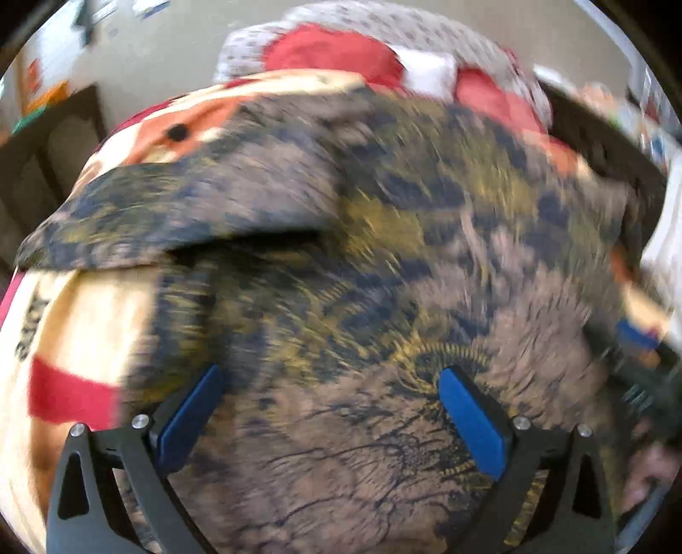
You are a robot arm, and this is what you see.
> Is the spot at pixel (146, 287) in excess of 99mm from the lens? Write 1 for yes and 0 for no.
1
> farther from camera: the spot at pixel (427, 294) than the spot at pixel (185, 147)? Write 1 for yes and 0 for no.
0
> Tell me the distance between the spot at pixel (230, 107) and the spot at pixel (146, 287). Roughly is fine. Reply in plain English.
They're about 245mm apart.
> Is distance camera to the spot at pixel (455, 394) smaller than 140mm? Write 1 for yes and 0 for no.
1
